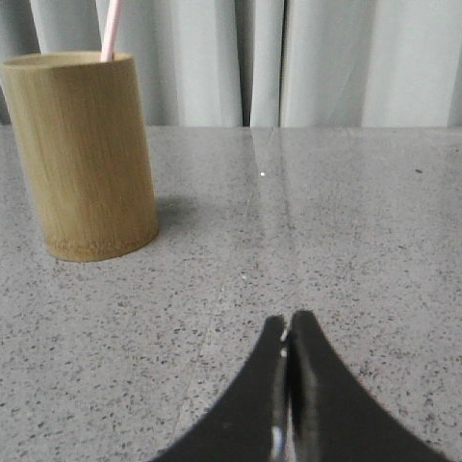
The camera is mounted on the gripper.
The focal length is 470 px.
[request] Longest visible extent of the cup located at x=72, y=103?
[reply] 0.150 metres
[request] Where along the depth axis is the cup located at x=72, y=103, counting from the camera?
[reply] 0.283 metres
